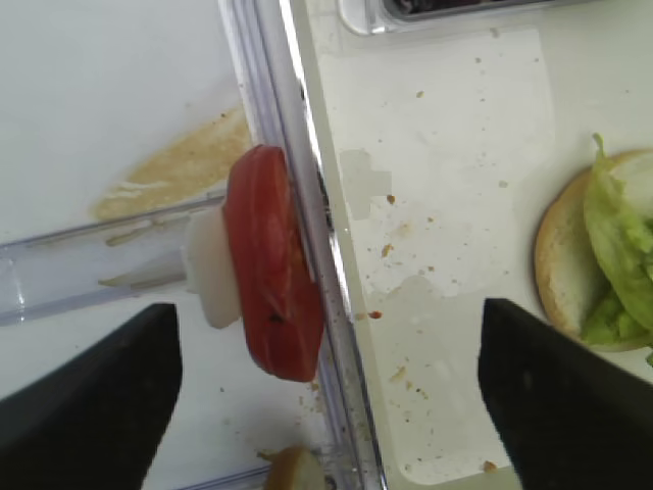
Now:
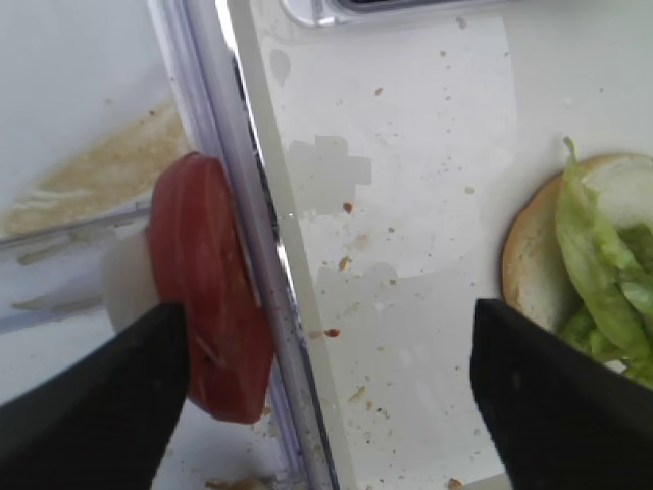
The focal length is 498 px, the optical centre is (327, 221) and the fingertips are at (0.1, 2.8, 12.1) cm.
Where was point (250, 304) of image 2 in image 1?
[306, 279]
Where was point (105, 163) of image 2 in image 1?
[182, 159]
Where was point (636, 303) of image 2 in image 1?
out of view
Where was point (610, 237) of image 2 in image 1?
[635, 222]
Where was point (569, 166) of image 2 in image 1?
[598, 160]
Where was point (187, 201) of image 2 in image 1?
[260, 179]
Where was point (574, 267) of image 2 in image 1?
[602, 252]
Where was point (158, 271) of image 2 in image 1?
[234, 240]
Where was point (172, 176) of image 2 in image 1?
[247, 161]
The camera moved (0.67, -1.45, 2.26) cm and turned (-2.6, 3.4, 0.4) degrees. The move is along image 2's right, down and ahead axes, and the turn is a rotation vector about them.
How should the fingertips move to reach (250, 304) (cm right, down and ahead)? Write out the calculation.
Same point in image 1: (306, 279)
Lens distortion: small
Without the rotation = (306, 279) rotated by (2.6, -3.4, -0.4) degrees = (277, 257)
Parallax in y = 257 - 304 = -47 px
Pixels from centre = 257 - 221 = 36 px
Depth = (focal length · move down - pixels from centre · move ahead) / parallax = (498 · (-1.45) - 36 · 2.26) / (-47) = (-722.1 - 81.36) / (-47) = -803.46 / (-47) = 17.1 cm
Right of the camera = (x - centre x) · depth / focal length = (250 - 327) · 17.1 / 498 = -2.6 cm
Down from the camera = (y - centre y) · depth / focal length = (304 - 221) · 17.1 / 498 = 2.9 cm
From the fingertips = (right, down, depth) - fingertips = (-2.6, 2.9, 17.1) - (0.1, 2.8, 12.1) = (-2.7, 0.1, 5.0) cm
Between the fingers? no
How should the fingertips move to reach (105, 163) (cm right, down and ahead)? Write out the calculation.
Same point in image 1: (182, 159)
Lens distortion: small
Without the rotation = (182, 159) rotated by (2.6, -3.4, -0.4) degrees = (148, 136)
Parallax in x = 148 - 105 = 43 px
Pixels from centre = 148 - 327 = -179 px
Depth = (focal length · move right - pixels from centre · move ahead) / parallax = (498 · 0.67 - (-179) · 2.26) / 43 = (333.66 - (-404.54)) / 43 = 738.2 / 43 = 17.2 cm
Right of the camera = (x - centre x) · depth / focal length = (105 - 327) · 17.2 / 498 = -7.7 cm
Down from the camera = (y - centre y) · depth / focal length = (163 - 221) · 17.2 / 498 = -2.0 cm
From the fingertips = (right, down, depth) - fingertips = (-7.7, -2.0, 17.2) - (0.1, 2.8, 12.1) = (-7.8, -4.8, 5.1) cm
Between the fingers? no
